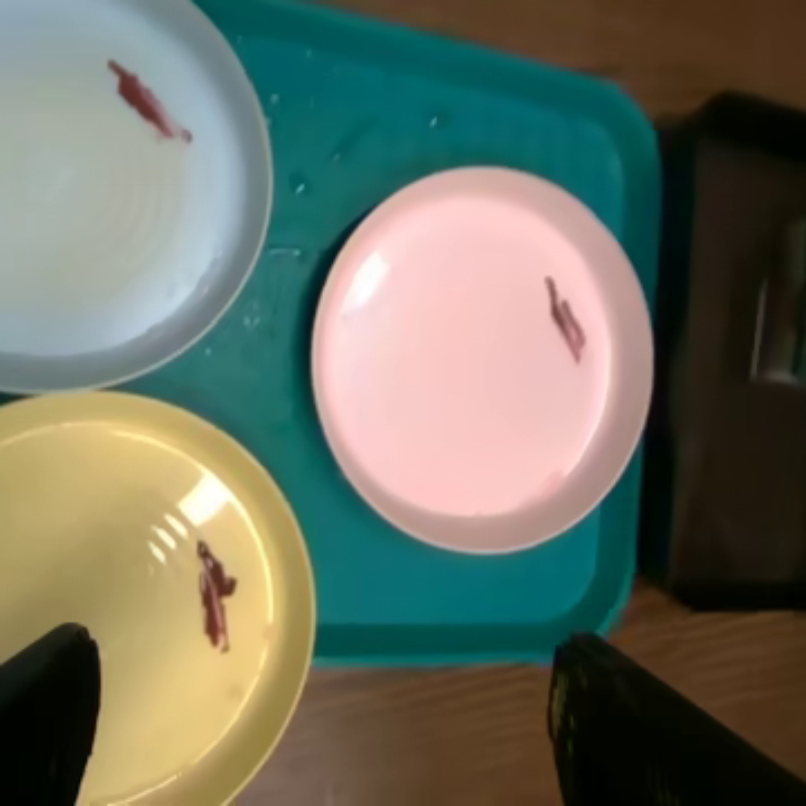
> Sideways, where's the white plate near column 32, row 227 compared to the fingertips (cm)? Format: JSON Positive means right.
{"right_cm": -12.3}
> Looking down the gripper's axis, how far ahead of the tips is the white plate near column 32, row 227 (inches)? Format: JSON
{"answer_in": 9.3}
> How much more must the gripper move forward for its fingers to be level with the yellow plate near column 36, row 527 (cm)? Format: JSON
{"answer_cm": 17.7}
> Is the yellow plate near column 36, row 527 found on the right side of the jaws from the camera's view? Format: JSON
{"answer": false}
